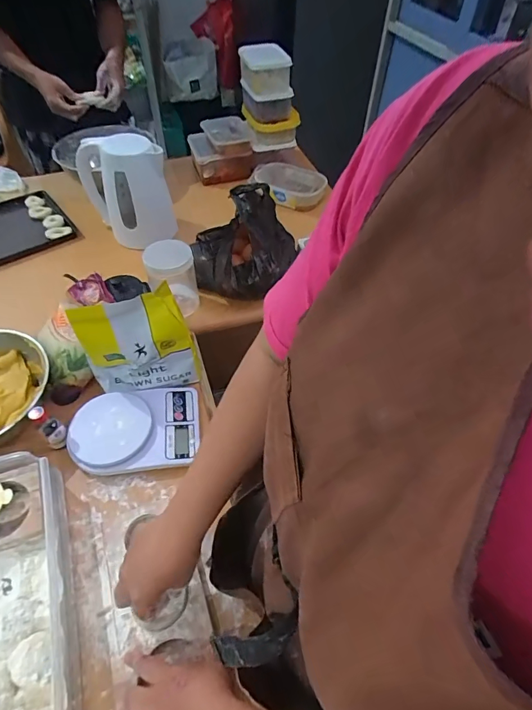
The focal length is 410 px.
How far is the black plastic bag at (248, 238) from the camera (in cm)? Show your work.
Edge pixels: (246, 183), (246, 301)
Physical span ~ 23.9 cm
Span in pixels = 301 - 183 = 118 px
Depth = focal length * physical span / span in pixels = 410 * 23.9 / 118 = 83.0 cm
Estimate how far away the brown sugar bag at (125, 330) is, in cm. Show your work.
Edge pixels: (86, 359), (189, 330)
Physical span ~ 16.5 cm
Span in pixels = sqrt((189 - 86)**2 + (359 - 330)**2) = 107 px
Depth = focal length * physical span / span in pixels = 410 * 16.5 / 107 = 63.2 cm
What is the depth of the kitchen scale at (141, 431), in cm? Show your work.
Edge pixels: (66, 440), (200, 427)
Physical span ~ 21.1 cm
Span in pixels = sqrt((200 - 66)**2 + (440 - 427)**2) = 135 px
Depth = focal length * physical span / span in pixels = 410 * 21.1 / 135 = 64.1 cm
